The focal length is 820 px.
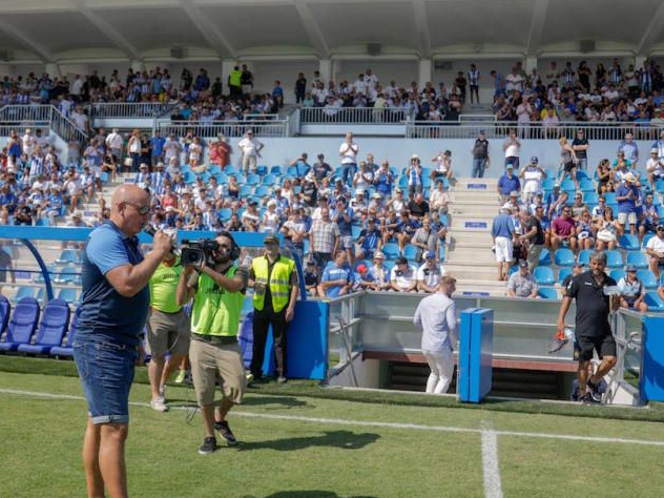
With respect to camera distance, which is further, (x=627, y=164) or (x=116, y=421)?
(x=627, y=164)

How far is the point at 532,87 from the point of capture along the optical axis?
92.0ft

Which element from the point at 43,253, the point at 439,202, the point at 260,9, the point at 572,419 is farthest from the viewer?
the point at 260,9

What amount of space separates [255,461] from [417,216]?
13541mm

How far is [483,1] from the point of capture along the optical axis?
2775 cm

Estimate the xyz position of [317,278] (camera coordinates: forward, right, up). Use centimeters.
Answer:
(1781, -31, -64)

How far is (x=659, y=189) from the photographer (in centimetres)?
2113

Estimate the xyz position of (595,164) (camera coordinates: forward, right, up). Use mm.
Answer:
(23544, 7484, 2413)

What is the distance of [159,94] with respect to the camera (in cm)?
3094

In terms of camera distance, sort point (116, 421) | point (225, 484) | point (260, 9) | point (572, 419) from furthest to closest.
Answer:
1. point (260, 9)
2. point (572, 419)
3. point (225, 484)
4. point (116, 421)

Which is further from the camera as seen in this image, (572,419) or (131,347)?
(572,419)

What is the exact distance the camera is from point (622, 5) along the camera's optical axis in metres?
27.6

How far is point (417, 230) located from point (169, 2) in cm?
1558

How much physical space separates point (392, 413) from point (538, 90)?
2035 centimetres

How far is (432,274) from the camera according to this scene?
17093mm

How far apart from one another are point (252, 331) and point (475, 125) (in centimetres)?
1522

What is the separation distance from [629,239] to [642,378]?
29.1ft

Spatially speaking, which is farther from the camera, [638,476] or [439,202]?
[439,202]

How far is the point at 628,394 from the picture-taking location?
448 inches

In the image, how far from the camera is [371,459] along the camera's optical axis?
7.26 metres

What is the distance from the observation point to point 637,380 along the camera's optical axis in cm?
1099

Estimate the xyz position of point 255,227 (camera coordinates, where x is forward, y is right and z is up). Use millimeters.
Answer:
(20276, -1886, 535)

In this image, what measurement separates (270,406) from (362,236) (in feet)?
33.3
